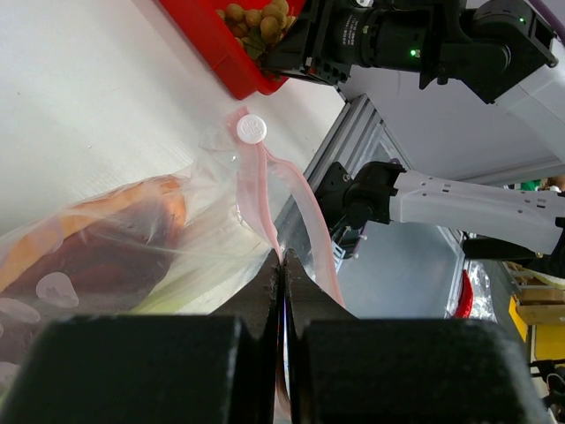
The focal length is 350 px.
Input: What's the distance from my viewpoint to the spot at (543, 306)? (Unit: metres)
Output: Close to 3.516 metres.
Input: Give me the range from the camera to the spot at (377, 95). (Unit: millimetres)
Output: 745 millimetres, roughly.
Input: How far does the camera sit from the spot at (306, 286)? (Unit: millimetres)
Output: Close to 101 millimetres.
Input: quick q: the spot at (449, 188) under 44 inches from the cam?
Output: yes
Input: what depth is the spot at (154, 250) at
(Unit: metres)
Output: I'd say 0.275 metres.
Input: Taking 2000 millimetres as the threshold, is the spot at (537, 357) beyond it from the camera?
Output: yes
